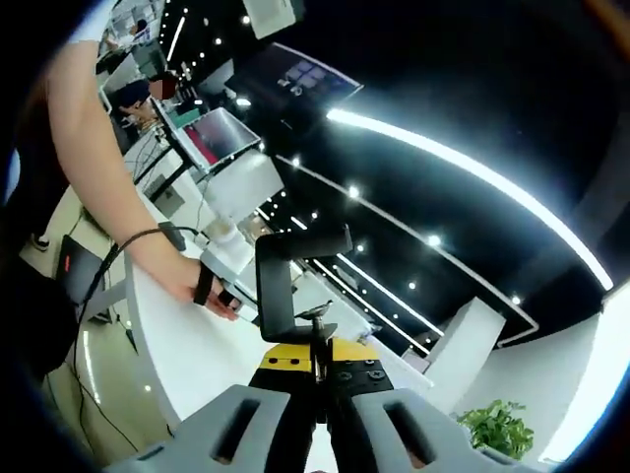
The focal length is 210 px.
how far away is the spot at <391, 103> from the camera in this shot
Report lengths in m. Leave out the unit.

1.97

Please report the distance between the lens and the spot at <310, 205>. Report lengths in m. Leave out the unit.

5.30

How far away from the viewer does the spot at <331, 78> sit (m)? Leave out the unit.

0.67

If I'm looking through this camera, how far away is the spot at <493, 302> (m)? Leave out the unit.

2.62

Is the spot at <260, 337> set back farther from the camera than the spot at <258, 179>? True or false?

False.

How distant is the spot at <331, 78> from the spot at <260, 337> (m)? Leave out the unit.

0.95

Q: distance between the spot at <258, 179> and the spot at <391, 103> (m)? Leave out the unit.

3.32

